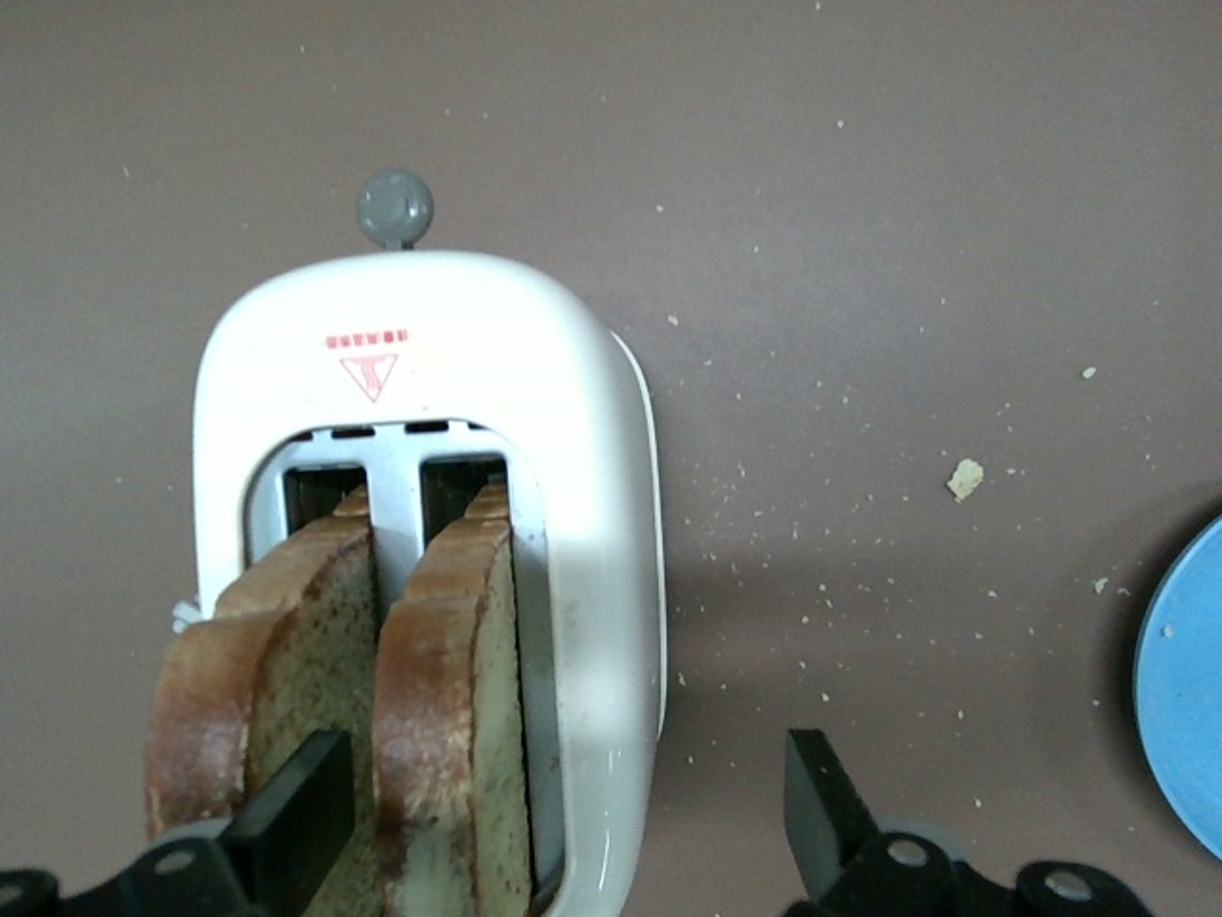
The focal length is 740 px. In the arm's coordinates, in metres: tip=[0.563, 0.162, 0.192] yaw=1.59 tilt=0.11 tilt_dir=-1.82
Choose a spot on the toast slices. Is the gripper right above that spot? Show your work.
Toast slices: at (352, 707)
Going straight down, the gripper lands at: (595, 681)
Offset right in the image ~ -0.062 m
Offset up in the image ~ -0.003 m
Image right, in the arm's axes = (cos(yaw), sin(yaw)) = (cos(1.59), sin(1.59)) = (-0.019, 1.000)
Image up, in the arm's axes = (-sin(yaw), cos(yaw)) = (-1.000, -0.019)
Move = offset right * image right + offset up * image up = -0.062 * (-0.019, 1.000) + (-0.003) * (-1.000, -0.019) = (0.004, -0.062) m
Goal = tip + move = (0.563, 0.162) + (0.004, -0.062) = (0.567, 0.100) m
Length of the move = sqrt(0.004**2 + (-0.062)**2) = 0.062 m
Lined up (within 0.02 m)? 0.062 >= 0.02, so no
